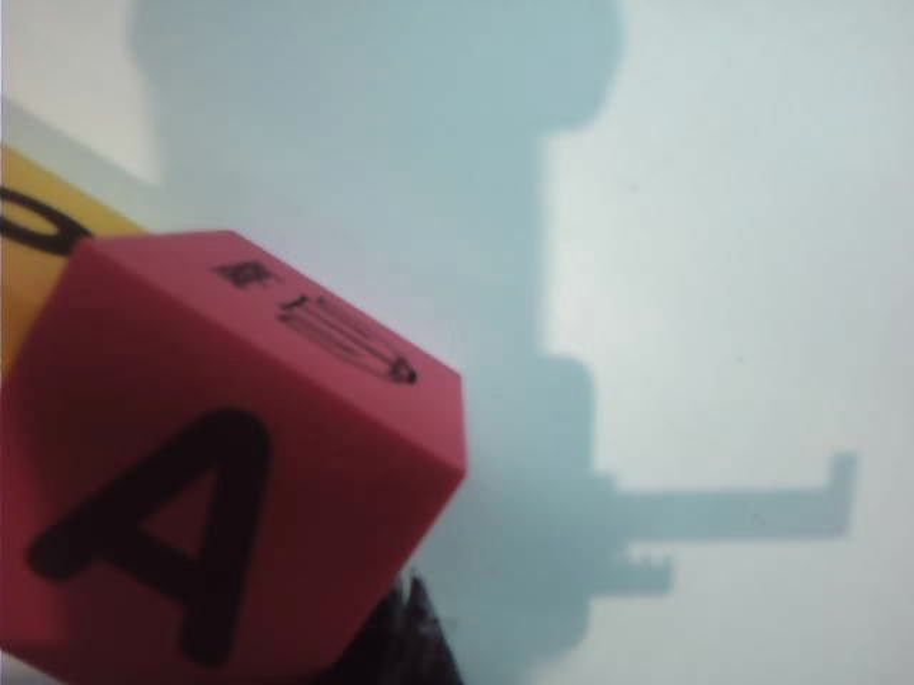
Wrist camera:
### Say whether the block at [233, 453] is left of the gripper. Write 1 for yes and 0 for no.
1

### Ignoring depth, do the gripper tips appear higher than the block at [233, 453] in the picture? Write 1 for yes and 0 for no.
0.

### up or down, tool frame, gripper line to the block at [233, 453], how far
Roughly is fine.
Looks like 3 cm up.

